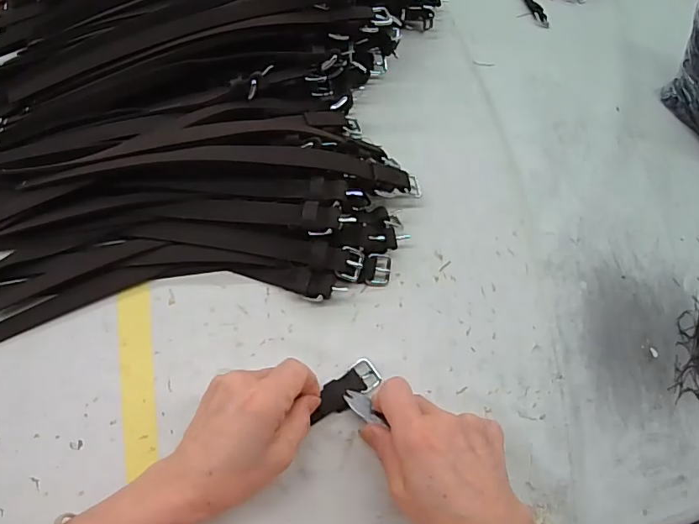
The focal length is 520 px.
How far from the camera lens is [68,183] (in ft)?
1.12

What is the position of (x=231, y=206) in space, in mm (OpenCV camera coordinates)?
(-82, -41, 357)

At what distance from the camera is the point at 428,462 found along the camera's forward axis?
27.0cm

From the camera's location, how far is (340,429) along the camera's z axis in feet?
1.09

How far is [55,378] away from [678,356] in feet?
1.79

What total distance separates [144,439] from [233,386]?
3.74 inches

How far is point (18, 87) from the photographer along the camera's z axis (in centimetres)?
37.4

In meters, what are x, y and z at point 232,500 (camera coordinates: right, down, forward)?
(-0.063, 0.131, 0.257)

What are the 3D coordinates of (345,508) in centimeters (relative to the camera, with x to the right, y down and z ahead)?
(0.1, 16.1, 31.4)

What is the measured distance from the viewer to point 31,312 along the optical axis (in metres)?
0.33

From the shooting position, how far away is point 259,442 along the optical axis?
0.26 metres

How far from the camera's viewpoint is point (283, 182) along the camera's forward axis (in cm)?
36.7

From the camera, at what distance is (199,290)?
35.7cm

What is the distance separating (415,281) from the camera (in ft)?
1.27

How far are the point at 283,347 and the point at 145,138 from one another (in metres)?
0.19

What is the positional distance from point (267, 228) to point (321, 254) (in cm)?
4.3

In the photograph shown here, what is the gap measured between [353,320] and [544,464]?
183mm
